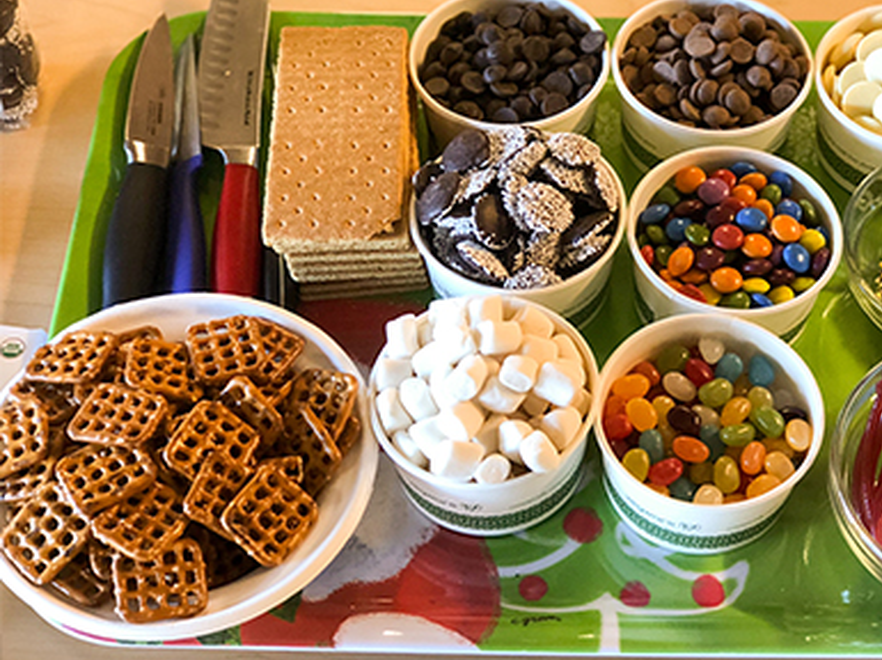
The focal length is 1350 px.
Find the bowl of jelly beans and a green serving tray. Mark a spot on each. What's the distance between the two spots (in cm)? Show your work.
Bowl of jelly beans: at (704, 429), depth ≈ 54.0 cm
Green serving tray: at (585, 535), depth ≈ 54.9 cm
Difference across the image ≈ 6.5 cm
Depth difference = 54.9 - 54.0 = 0.9 cm
Total distance = √(difference across the image² + depth difference²) = √(6.5² + 0.9²) = 6.6 cm
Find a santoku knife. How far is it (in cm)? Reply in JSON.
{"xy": [234, 120], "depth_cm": 62.0}
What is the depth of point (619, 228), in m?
0.572
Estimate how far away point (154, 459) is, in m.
0.503
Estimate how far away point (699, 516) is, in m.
0.512
